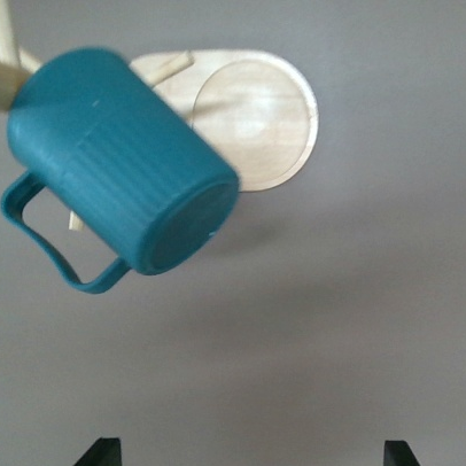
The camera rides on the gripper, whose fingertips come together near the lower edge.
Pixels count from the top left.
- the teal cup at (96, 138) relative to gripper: left: 3.1 inches, then up: 4.9 inches, then forward: 2.2 inches
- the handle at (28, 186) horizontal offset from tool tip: left: 5.1 inches
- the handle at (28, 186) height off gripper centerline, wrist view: up: 4.2 inches
